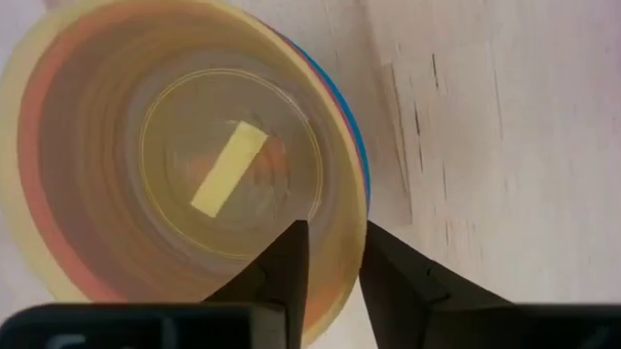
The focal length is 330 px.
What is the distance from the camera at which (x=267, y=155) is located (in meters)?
0.14

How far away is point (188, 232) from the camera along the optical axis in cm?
14.5

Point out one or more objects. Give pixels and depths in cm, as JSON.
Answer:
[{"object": "pale rectangular strip", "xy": [230, 168], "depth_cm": 14.1}, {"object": "yellow bowl", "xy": [113, 164], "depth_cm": 13.1}]

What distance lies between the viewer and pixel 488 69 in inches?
5.16

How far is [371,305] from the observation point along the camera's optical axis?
9.1cm

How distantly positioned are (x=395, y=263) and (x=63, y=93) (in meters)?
0.12

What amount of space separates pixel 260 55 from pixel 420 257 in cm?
8.7

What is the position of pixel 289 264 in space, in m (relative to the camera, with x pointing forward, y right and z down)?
(0.074, -0.005, 0.020)

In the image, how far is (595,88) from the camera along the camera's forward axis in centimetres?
12.8

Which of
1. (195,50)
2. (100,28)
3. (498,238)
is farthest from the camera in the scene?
(498,238)

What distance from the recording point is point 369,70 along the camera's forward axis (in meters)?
0.14

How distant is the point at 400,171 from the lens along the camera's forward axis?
148 millimetres

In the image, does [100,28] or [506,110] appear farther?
[506,110]

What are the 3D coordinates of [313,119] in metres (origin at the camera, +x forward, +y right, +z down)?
(0.131, 0.001, -0.022)

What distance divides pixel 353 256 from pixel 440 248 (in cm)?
7.9

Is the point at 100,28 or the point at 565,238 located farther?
the point at 565,238

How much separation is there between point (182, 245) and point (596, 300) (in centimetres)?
18.9

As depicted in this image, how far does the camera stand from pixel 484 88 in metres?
0.13
